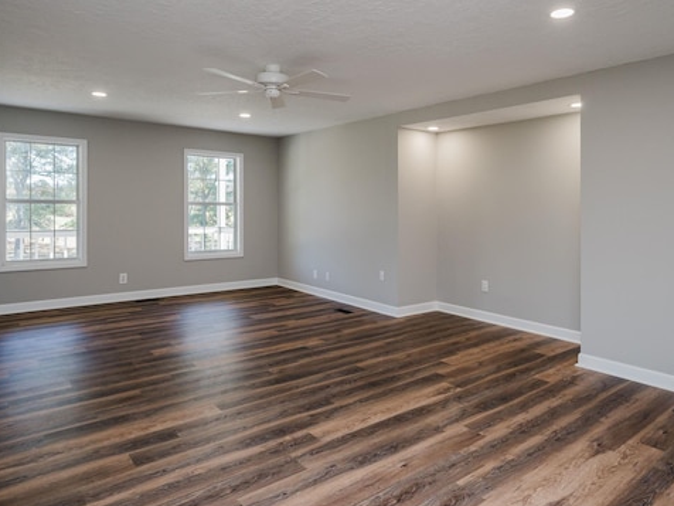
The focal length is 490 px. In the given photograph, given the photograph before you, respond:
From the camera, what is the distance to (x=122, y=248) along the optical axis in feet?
23.5

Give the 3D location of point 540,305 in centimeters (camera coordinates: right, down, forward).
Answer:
(221, 57, 523)

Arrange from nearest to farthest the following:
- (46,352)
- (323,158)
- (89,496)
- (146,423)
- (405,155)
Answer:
(89,496)
(146,423)
(46,352)
(405,155)
(323,158)

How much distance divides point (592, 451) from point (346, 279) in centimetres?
457

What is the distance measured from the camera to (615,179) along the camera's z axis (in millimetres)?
3853

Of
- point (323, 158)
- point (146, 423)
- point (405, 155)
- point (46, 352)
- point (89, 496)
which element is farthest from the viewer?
point (323, 158)

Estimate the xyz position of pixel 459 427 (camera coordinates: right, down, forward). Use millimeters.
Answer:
(763, 1077, 3055)

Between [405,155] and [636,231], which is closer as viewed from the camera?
[636,231]

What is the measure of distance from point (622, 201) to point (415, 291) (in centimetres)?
291

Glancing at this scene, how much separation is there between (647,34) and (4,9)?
408cm

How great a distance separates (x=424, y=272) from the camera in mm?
6334

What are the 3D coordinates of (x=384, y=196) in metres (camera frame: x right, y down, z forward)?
(0.61, -0.72, 6.19)

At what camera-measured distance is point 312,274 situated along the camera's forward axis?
7.77 meters

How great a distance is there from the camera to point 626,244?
382cm

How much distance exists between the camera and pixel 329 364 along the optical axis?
4.32 metres

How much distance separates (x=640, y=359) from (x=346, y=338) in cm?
269

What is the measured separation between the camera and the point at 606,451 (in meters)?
2.71

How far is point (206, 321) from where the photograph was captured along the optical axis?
235 inches

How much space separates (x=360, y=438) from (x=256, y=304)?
4257 mm

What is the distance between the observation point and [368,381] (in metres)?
3.89

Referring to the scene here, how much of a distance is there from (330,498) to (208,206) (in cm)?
629

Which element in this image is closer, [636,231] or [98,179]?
[636,231]

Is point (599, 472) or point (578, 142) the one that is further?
point (578, 142)
